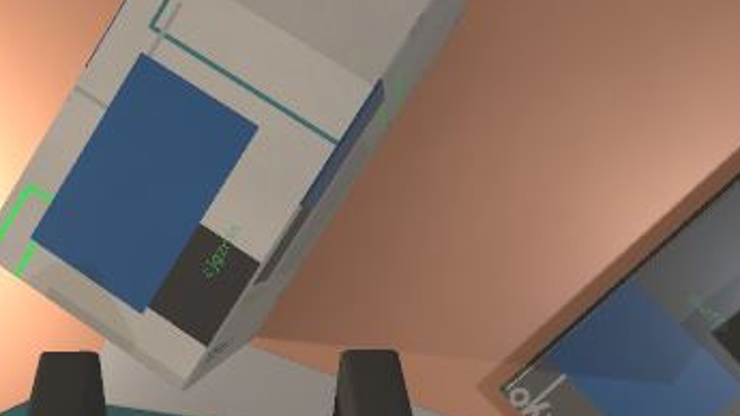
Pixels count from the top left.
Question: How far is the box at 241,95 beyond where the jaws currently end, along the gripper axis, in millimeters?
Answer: 84 millimeters more.

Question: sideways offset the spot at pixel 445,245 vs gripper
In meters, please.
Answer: Should be 0.072 meters to the right.

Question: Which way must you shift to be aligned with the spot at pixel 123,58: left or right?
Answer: For the spot at pixel 123,58, it's left.

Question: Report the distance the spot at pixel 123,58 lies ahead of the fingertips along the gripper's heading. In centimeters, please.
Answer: The spot at pixel 123,58 is 9.3 centimeters ahead.

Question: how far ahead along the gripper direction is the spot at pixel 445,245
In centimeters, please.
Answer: 13.2 centimeters along the approach axis.

